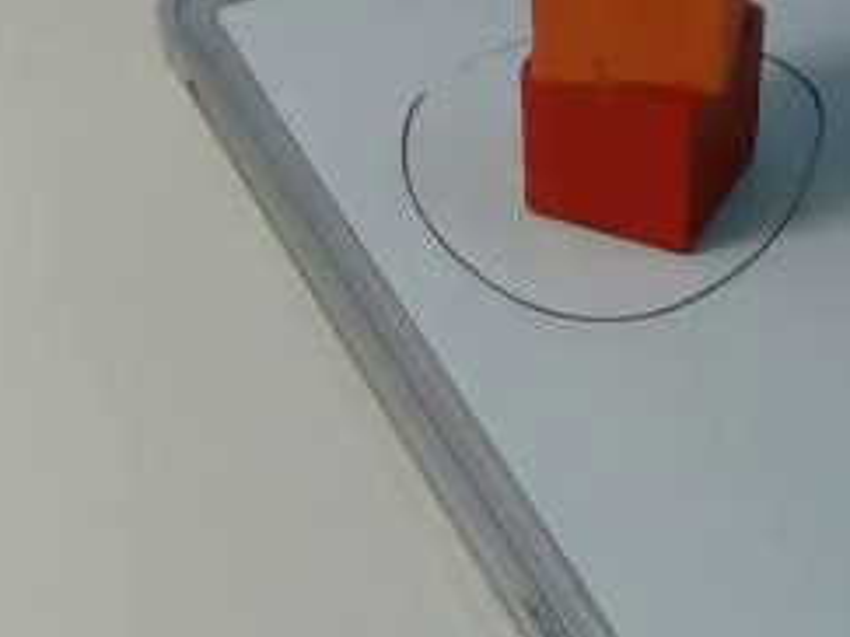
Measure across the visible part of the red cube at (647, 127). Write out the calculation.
Real size: about 6.8 cm
Opposite edges: (522, 127), (757, 127)
Size in pixels = 757 - 522 = 235 px
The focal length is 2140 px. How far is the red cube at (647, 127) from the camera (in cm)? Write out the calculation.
Depth = focal length * real size / size in pixels = 2140 * 6.8 / 235 = 61.9 cm
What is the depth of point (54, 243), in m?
0.621
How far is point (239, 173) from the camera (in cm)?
63.8
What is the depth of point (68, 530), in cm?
54.5
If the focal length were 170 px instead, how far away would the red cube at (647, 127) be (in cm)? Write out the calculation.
Depth = focal length * real size / size in pixels = 170 * 6.8 / 235 = 4.9 cm
